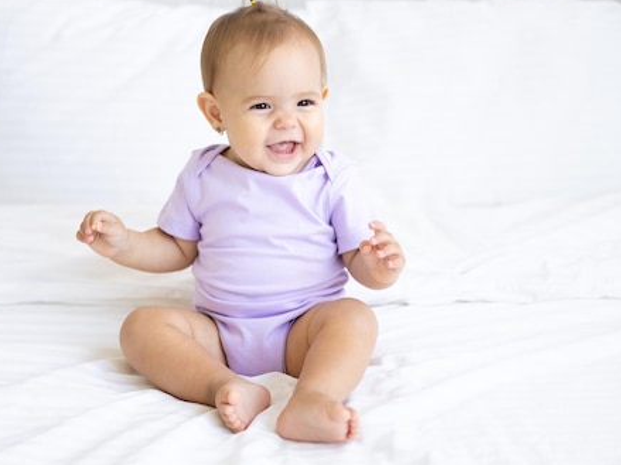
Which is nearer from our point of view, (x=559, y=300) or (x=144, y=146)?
(x=559, y=300)

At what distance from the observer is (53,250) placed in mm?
1183

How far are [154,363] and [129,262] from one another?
0.18 metres

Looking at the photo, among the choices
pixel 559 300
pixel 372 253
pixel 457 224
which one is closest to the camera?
pixel 372 253

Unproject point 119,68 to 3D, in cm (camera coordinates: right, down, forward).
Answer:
(-30, -26, 145)

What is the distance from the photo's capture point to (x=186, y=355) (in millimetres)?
884

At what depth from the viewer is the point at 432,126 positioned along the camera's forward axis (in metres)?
1.43

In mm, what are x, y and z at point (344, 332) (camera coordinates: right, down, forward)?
(33, 96, 873)

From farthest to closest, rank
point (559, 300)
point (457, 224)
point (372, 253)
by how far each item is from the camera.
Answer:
point (457, 224), point (559, 300), point (372, 253)

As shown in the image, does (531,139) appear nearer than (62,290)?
No

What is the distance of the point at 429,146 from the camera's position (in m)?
1.42

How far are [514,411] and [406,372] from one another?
12 centimetres

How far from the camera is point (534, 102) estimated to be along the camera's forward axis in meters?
1.42

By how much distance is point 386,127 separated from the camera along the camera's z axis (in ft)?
4.70

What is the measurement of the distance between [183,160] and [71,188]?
0.18 m

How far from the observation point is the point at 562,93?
1.43 m

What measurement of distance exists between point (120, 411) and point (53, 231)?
488 millimetres

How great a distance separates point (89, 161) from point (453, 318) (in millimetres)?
650

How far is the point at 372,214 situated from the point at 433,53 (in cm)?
56

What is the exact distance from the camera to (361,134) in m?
1.44

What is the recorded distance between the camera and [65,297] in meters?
1.10

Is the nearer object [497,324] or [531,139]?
[497,324]

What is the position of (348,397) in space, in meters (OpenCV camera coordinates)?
(0.04, 0.15, 0.85)
